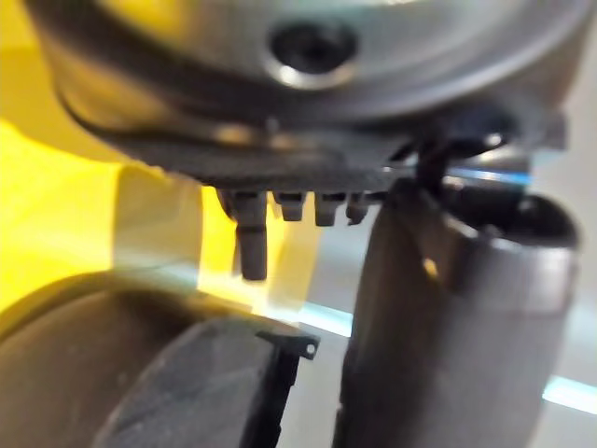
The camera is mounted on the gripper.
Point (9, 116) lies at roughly 66 mm from the camera.
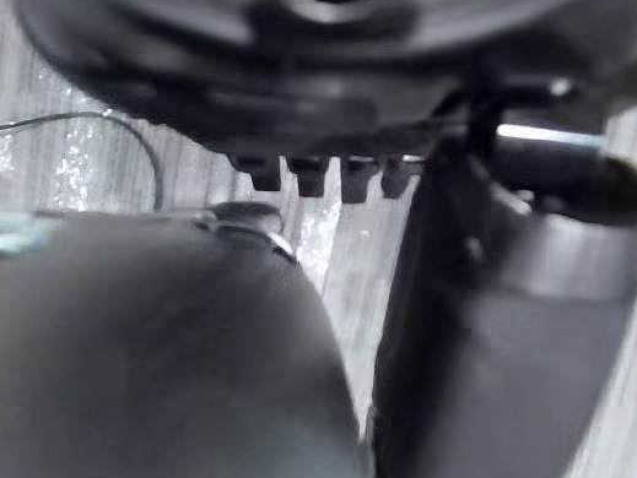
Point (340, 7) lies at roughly 36 mm from the camera.
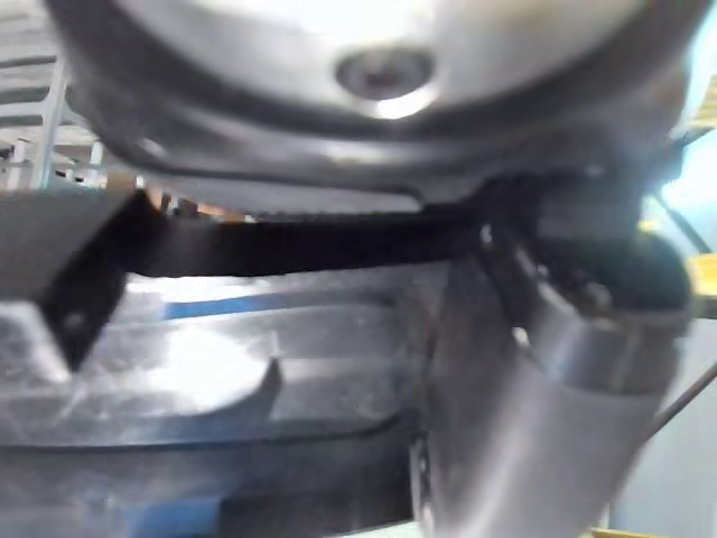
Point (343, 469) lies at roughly 95 mm from the camera.
